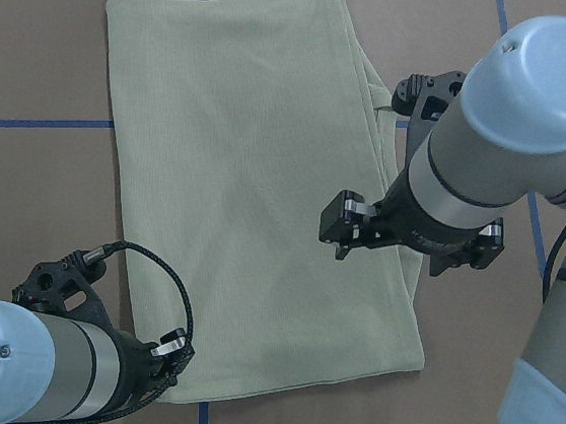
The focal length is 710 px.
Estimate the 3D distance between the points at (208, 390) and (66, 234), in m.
0.258
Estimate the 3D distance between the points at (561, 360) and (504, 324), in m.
0.423
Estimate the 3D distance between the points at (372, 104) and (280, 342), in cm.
32.8
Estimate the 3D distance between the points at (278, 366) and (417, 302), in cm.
18.0
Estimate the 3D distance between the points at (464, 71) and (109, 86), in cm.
46.4
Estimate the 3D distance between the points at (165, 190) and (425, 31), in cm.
41.2
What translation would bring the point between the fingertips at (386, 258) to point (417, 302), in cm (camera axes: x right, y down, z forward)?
6.7, 6.1, 13.7
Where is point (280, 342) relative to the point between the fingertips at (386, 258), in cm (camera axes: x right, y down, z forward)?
-9.4, 10.0, 10.2
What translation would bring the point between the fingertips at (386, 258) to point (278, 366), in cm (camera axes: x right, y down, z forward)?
-9.7, 12.6, 9.9
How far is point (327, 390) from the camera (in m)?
0.787
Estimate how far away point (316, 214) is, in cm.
85.4
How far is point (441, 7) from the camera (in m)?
0.971
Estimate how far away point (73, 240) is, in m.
0.845
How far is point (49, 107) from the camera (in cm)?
90.2
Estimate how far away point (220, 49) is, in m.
0.931
